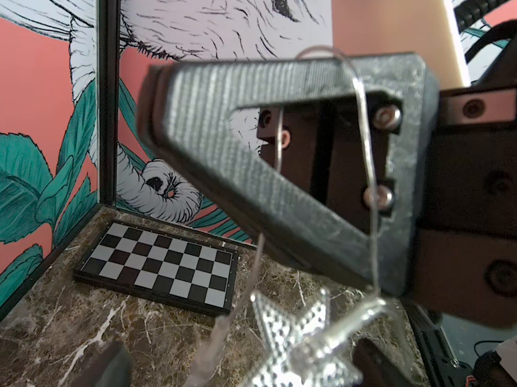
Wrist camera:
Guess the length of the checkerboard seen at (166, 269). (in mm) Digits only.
271
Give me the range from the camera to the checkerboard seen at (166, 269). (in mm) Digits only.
599
